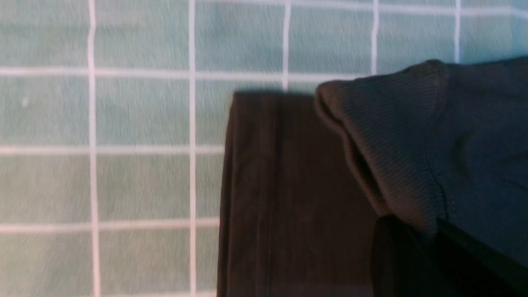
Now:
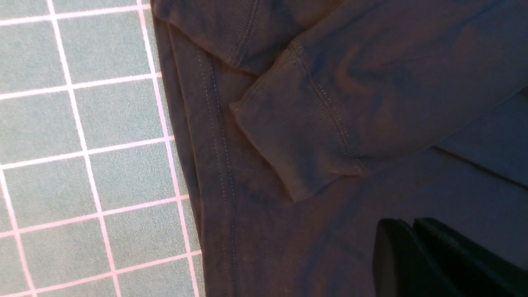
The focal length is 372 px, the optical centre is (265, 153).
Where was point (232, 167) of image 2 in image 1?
out of view
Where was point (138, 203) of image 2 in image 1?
out of view
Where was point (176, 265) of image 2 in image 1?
out of view
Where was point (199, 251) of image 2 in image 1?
out of view
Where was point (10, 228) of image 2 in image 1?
out of view
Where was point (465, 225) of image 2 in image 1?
out of view
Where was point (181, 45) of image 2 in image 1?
out of view
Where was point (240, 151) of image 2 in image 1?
out of view
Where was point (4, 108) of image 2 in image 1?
out of view
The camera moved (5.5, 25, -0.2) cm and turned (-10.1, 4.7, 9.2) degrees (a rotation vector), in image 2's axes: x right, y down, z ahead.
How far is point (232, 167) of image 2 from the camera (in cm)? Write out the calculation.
Match in image 1: out of view, so can't triangulate
Estimated depth ≈ 24.3 cm
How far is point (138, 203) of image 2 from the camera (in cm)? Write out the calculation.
Match in image 1: out of view, so can't triangulate
Estimated depth ≈ 23.7 cm
